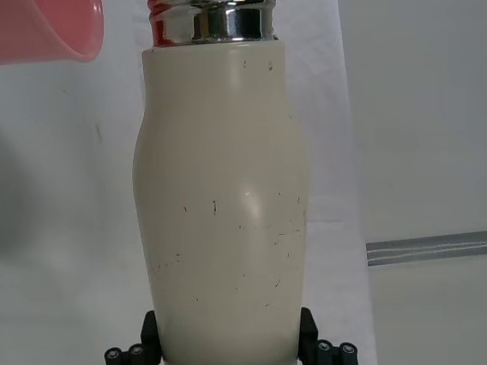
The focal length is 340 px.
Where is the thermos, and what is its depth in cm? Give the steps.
Position in the image: (225, 231)
Edges: (135, 194), (307, 194)
Span in the image = 307 − 135 = 172 px
True span ≈ 6.2 cm
Depth = focal length × true span ÷ span in the image = 340 × 6.2 ÷ 172 = 12.3 cm
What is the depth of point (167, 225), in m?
0.116
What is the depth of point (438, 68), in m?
0.686
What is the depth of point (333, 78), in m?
0.521
